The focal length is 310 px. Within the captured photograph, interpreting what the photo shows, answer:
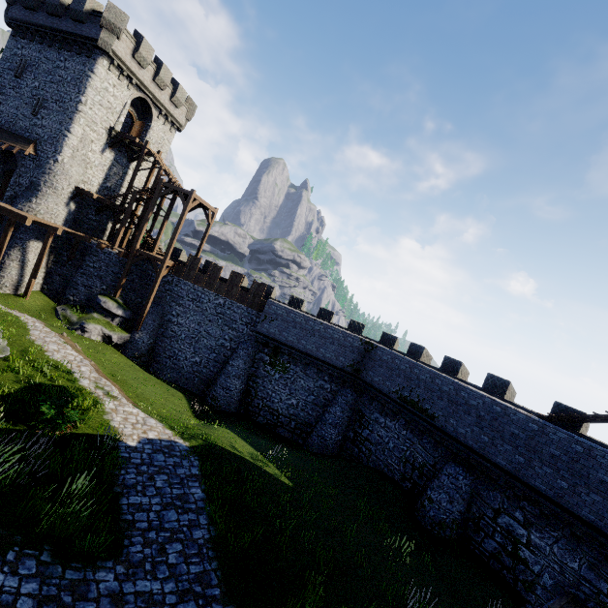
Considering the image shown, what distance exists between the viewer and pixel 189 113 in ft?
110

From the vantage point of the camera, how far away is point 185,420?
17114 millimetres

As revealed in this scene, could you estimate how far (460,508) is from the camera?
559 inches

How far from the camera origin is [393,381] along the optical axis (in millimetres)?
19254

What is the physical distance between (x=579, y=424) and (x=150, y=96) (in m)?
39.8

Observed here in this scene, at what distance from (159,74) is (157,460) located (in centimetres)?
3222

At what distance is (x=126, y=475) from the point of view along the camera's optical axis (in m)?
10.1

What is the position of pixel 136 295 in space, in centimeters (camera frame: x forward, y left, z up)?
(2578, 1394, 65)

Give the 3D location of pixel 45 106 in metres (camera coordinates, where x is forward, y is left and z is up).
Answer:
(24.73, 20.55, 15.75)

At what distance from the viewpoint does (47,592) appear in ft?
19.4

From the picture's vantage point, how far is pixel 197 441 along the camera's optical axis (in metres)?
13.8

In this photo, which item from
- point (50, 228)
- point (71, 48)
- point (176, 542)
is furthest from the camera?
point (71, 48)

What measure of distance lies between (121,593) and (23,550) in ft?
7.15

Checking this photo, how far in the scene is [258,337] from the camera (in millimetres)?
23909

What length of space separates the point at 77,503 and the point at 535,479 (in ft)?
53.1

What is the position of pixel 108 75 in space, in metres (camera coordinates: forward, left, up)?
(25.06, 15.75, 18.47)

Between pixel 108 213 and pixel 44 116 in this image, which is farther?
pixel 108 213

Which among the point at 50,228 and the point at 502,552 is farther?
the point at 50,228

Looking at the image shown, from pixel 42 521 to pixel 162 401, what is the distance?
12.1m

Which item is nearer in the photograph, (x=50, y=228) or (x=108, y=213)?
(x=50, y=228)

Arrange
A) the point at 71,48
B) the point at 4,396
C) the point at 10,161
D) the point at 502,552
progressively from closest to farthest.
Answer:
the point at 4,396
the point at 502,552
the point at 71,48
the point at 10,161

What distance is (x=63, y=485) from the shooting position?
878 centimetres

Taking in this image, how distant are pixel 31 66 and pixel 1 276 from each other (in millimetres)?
17547
